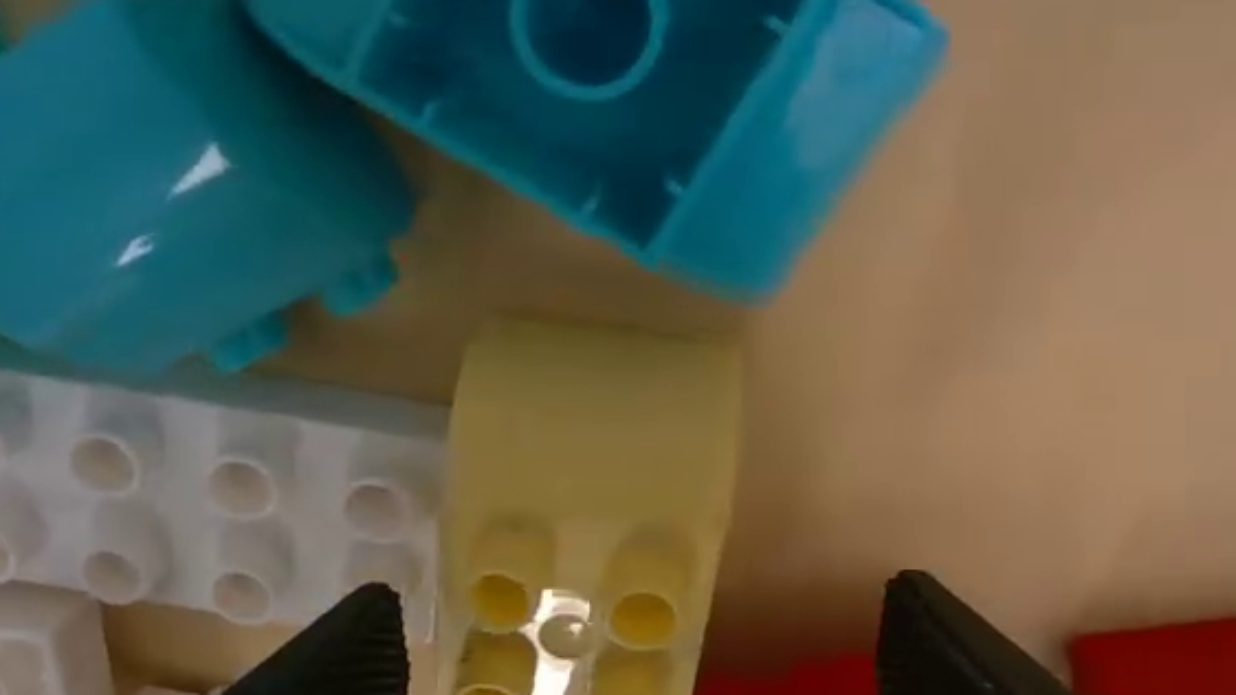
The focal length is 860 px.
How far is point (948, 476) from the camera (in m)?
0.115
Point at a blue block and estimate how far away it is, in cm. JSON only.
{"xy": [590, 18], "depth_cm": 7.4}
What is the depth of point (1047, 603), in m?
0.123
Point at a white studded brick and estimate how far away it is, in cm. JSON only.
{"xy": [128, 473], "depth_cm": 10.2}
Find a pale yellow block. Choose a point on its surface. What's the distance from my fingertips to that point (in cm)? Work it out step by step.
Where the fingertips would meet: pixel (645, 625), depth ≈ 9.5 cm
Pale yellow block: pixel (590, 473), depth ≈ 9.1 cm
Ahead = object depth - fingertip depth = 9.1 - 9.5 = -0.4 cm
Right of the fingertips ≈ -0.6 cm
Down from the fingertips ≈ -1.8 cm
Straight-line distance = sqrt(ahead^2 + right^2 + down^2) = sqrt((-0.4)^2 + (-0.6)^2 + (-1.8)^2) = 1.9 cm
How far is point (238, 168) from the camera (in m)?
0.072
